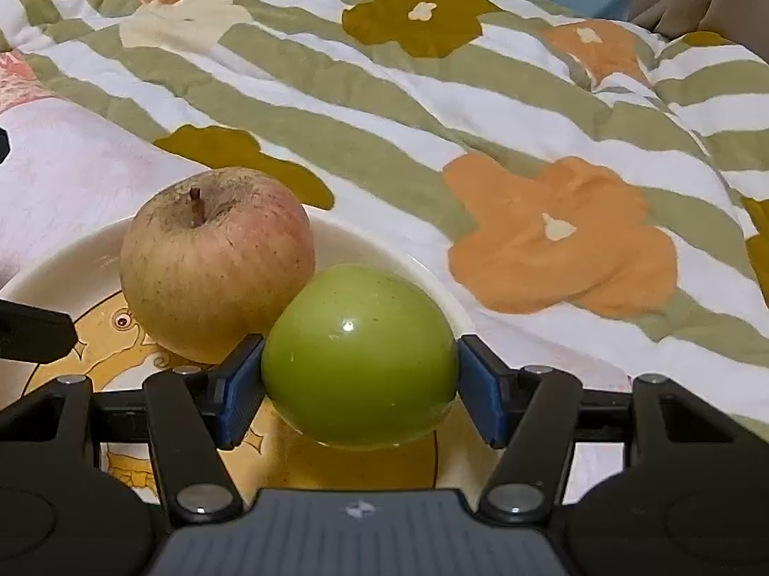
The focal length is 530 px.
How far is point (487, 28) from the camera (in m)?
0.735
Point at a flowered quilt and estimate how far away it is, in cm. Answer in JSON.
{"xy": [620, 198], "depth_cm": 54.8}
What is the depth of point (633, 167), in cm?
57.8
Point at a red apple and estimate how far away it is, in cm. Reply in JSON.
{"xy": [218, 252], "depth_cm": 15.9}
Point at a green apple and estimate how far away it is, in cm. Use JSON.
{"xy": [360, 358], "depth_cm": 11.5}
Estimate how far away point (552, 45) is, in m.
0.726
